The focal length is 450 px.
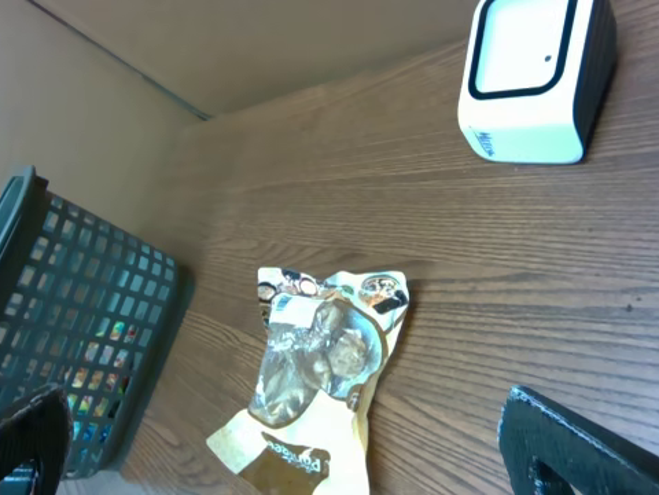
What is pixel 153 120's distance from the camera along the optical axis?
1.007 m

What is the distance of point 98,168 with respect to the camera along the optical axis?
0.938 m

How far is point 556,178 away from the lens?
370 millimetres

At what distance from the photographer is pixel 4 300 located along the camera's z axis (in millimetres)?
480

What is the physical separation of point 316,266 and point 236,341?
15.0cm

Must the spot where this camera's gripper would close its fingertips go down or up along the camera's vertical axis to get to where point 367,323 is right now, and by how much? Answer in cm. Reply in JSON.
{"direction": "down", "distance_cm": 3.0}

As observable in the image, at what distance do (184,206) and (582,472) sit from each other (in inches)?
32.78

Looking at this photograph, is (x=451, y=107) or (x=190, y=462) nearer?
(x=451, y=107)

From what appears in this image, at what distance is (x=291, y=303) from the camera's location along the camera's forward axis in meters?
0.419

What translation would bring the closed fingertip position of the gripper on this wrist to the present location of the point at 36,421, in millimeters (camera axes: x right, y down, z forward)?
(-45, -2, -16)

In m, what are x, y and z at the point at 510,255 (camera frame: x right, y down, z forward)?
(0.142, 0.006, 0.370)

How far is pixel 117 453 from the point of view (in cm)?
62.2

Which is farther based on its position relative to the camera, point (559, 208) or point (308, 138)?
point (308, 138)

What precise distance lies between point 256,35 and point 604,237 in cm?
51.6

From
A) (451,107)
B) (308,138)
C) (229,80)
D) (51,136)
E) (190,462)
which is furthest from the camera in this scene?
(51,136)

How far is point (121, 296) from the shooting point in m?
0.594

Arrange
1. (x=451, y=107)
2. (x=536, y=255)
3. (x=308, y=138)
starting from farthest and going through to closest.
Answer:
(x=308, y=138) → (x=451, y=107) → (x=536, y=255)

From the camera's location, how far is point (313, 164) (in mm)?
598

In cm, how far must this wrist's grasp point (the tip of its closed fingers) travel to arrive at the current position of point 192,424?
53.3

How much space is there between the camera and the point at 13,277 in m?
0.483

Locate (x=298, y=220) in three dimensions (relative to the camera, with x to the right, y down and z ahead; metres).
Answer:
(-0.041, -0.035, 0.575)

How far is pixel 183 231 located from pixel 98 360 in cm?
28.8

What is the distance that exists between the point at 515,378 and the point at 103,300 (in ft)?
1.648

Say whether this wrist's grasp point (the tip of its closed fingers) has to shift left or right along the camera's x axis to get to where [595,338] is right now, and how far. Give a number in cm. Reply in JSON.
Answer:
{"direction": "right", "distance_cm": 18.3}

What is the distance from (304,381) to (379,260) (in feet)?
0.468

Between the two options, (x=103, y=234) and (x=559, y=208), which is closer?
(x=559, y=208)

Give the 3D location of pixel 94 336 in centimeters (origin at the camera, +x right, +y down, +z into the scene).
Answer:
(-32.0, 12.0, 57.4)
